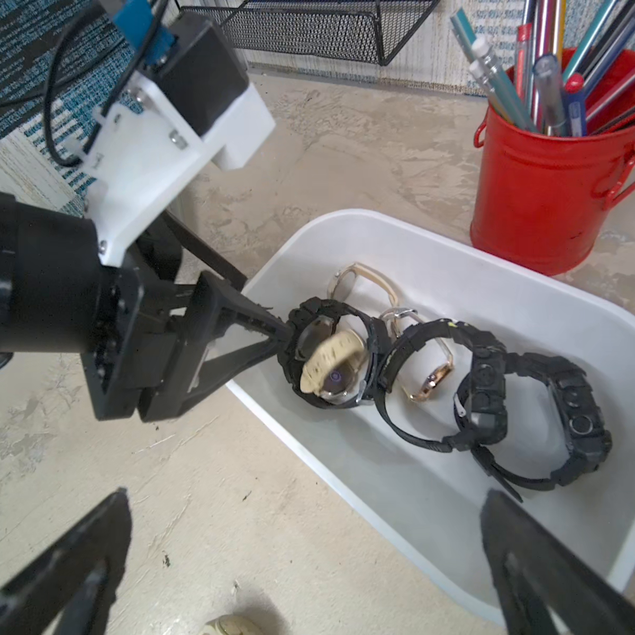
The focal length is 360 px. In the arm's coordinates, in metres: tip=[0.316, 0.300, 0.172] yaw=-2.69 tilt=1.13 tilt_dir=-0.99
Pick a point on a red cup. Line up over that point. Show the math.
Red cup: pixel (553, 181)
Spot straight below the gripper: (371, 567)
Offset right in the picture ≈ 0.143 m
Offset up in the picture ≈ 0.184 m
Picture right, in the arm's axes = (cos(yaw), sin(yaw)) = (cos(-2.69), sin(-2.69)) = (-0.900, -0.436)
Picture up, in the arm's axes = (-sin(yaw), cos(yaw)) = (0.436, -0.900)
Move = offset right * picture right + offset up * picture up = 0.143 * (-0.900, -0.436) + 0.184 * (0.436, -0.900) = (-0.048, -0.228) m
Goal = tip + move = (0.316, 0.300) + (-0.048, -0.228) = (0.268, 0.072) m
Length of the move = sqrt((-0.048)^2 + (-0.228)^2) = 0.233 m
Lined up already (within 0.02 m)? 0.233 >= 0.02, so no
